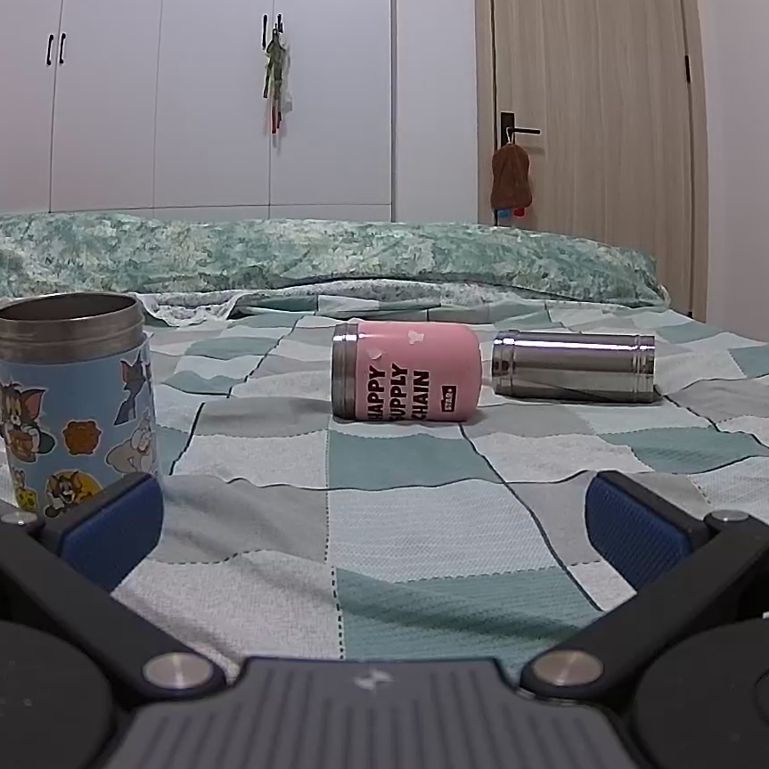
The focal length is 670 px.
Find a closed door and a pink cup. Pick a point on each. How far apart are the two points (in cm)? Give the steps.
Closed door: pixel (593, 94), depth ~ 230.1 cm
Pink cup: pixel (406, 370), depth ~ 50.1 cm
Offset in the image plane ~ 117.3 cm
Depth offset = 230.1 - 50.1 = 180.0 cm
Total distance = sqrt(offset in the image plane**2 + depth offset**2) = sqrt(117.3**2 + 180.0**2) = 214.8 cm
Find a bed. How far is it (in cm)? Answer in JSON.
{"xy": [424, 512], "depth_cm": 32.5}
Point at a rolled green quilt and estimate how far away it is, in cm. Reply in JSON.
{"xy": [246, 254], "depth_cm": 117.9}
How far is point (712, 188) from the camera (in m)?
2.351
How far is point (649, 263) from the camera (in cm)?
130.7
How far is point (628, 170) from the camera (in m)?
2.338
